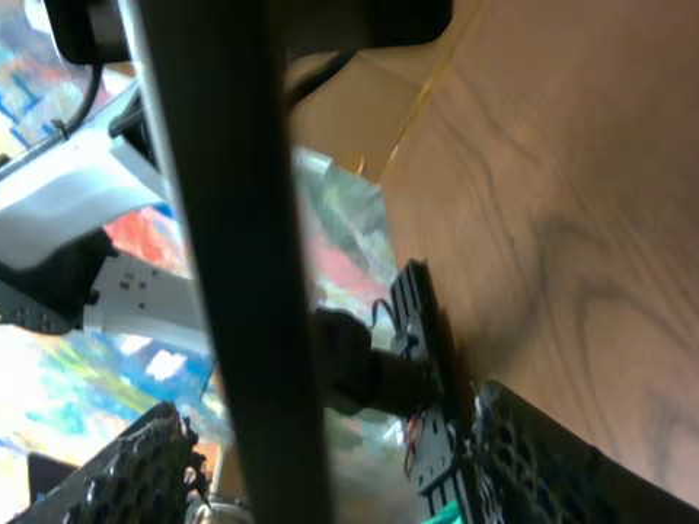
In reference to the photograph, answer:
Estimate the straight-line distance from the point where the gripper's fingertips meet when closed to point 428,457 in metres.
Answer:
0.396

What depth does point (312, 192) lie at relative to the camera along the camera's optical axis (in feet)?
3.319

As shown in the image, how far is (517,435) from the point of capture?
80mm

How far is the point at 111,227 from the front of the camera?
3.362 ft

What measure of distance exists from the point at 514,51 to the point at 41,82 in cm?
82.0

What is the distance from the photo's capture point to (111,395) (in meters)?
1.427

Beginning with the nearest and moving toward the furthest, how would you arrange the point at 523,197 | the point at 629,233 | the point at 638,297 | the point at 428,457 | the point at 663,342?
1. the point at 663,342
2. the point at 638,297
3. the point at 629,233
4. the point at 428,457
5. the point at 523,197

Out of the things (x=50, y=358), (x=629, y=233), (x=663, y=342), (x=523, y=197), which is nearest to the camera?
(x=663, y=342)

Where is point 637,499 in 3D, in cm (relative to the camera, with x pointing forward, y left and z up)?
(5.9, -3.4, -2.8)

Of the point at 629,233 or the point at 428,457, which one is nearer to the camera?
the point at 629,233

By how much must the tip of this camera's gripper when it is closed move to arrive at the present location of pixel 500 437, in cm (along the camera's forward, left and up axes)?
(-0.8, -3.5, 0.3)

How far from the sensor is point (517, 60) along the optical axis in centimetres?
61.0

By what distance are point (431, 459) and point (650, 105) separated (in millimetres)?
350

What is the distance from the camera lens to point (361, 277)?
1142mm

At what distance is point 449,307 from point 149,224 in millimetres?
743

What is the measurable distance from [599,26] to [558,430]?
0.523m

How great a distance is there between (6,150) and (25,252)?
78.6 centimetres

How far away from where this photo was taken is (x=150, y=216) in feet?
3.328

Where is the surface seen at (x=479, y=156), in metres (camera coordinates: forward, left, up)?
(0.619, -0.165, 0.135)

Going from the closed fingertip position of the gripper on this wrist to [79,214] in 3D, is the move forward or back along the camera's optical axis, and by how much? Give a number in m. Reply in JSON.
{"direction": "forward", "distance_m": 0.180}

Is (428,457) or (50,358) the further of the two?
(50,358)

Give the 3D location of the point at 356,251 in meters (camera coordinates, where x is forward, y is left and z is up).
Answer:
(1.103, -0.012, 0.025)

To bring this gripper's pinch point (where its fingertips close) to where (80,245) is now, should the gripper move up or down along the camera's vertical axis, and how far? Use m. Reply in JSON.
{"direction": "up", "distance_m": 0.048}

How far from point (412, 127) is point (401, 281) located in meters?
0.368

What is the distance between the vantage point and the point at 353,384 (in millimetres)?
453

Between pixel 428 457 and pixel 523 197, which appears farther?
pixel 523 197

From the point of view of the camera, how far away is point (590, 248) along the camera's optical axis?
0.396 metres
